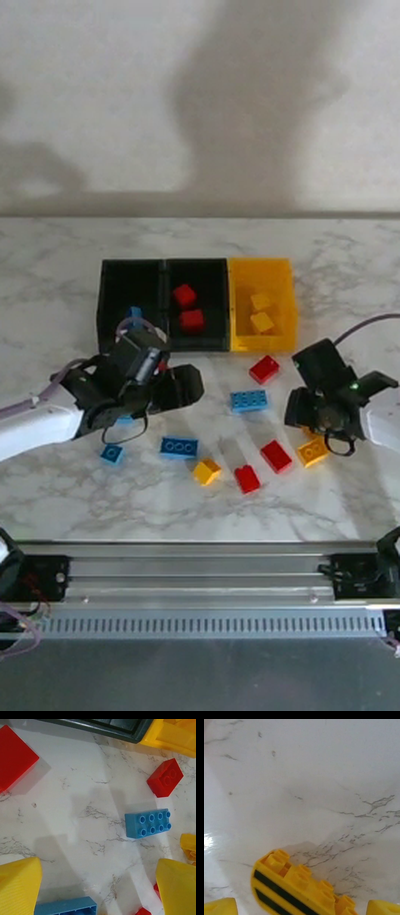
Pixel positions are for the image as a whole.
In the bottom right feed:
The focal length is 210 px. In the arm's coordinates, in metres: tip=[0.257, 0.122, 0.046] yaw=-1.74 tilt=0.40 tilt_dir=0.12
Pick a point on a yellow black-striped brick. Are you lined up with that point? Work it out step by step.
Yellow black-striped brick: at (306, 904)
Going straight down, the gripper lands at: (304, 903)
Error right in the image ≈ 0.001 m
Error up in the image ≈ -0.001 m
Image right, in the arm's axes = (cos(yaw), sin(yaw)) = (cos(-1.74), sin(-1.74)) = (-0.168, -0.986)
Image up, in the arm's axes = (-sin(yaw), cos(yaw)) = (0.986, -0.168)
Move = error right × image right + error up × image up = 0.001 × (-0.168, -0.986) + (-0.001) × (0.986, -0.168) = (-0.001, -0.001) m
Target = tip + move = (0.257, 0.122) + (-0.001, -0.001) = (0.256, 0.121) m
Distance to move = √((-0.001)² + (-0.001)²) = 0.001 m
Lined up (within 0.02 m)? 0.001 < 0.02, so yes
